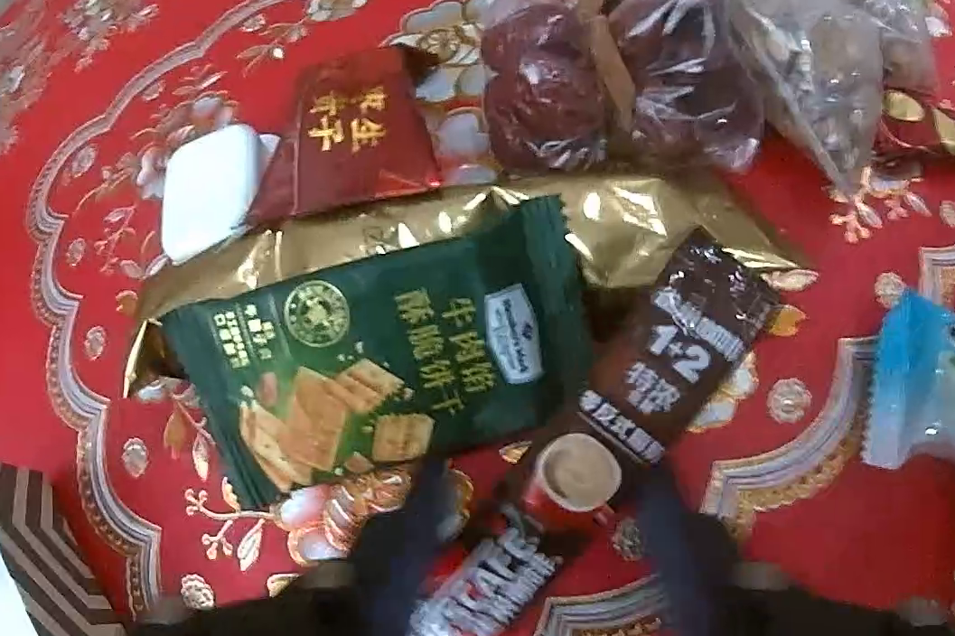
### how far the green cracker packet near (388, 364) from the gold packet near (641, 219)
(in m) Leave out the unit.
0.064

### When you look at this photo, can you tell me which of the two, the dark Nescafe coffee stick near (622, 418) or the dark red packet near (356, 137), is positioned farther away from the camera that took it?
dark red packet

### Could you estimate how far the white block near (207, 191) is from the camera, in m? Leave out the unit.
0.136

